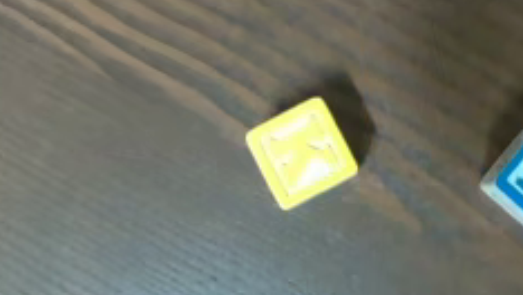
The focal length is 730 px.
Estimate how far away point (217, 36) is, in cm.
28.5
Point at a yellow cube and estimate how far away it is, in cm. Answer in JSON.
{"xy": [298, 146], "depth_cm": 25.1}
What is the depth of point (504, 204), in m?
0.268
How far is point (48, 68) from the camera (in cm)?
28.3
